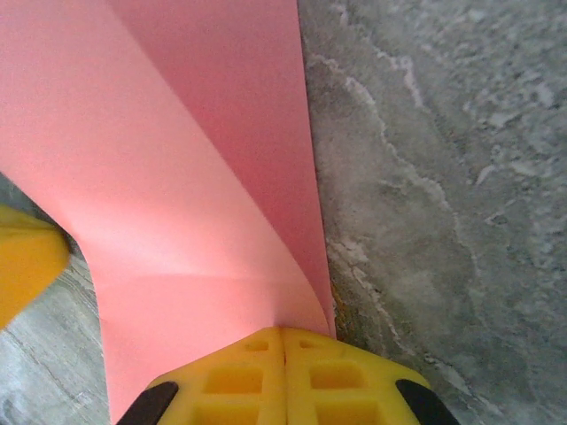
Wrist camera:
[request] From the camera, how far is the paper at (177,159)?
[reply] 82 millimeters.
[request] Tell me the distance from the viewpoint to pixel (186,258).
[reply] 97 millimeters.
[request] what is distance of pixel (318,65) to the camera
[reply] 60 millimeters.
